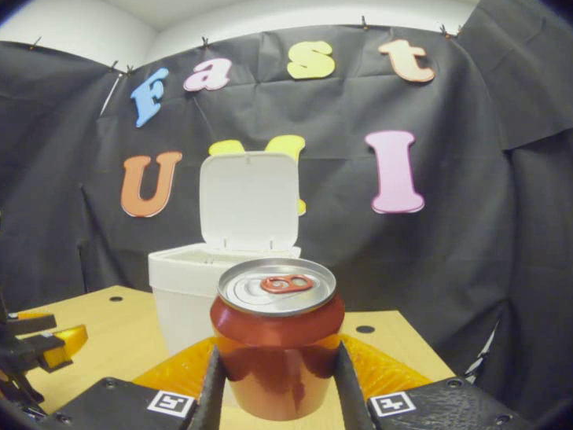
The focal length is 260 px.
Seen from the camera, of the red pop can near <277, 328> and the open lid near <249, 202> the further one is the open lid.
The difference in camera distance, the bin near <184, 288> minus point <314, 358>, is 18.2 centimetres.
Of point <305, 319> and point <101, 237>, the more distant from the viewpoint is point <101, 237>.
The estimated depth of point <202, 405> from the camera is 6.1 centimetres.
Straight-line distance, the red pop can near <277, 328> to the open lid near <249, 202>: 38.7 centimetres.
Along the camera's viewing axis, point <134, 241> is 90.1 centimetres out.
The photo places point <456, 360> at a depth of 61.3 centimetres.
